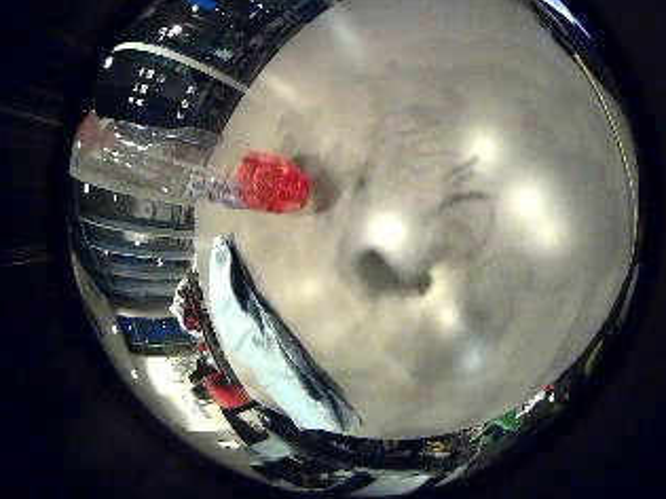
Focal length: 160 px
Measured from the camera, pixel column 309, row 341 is 7.6 in away.
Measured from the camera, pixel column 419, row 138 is 3.8 in away.
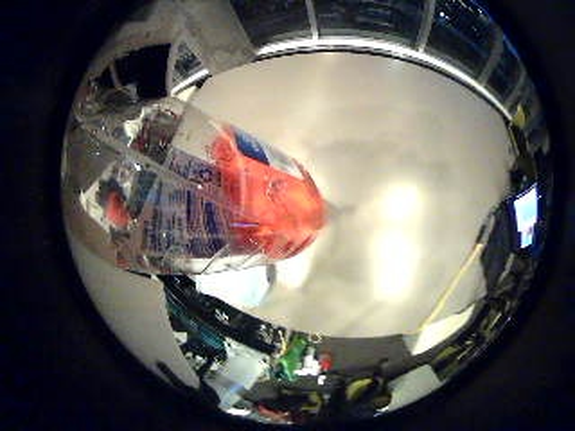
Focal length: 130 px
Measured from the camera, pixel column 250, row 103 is 16.5 in away.
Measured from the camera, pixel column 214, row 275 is 10.8 in away.
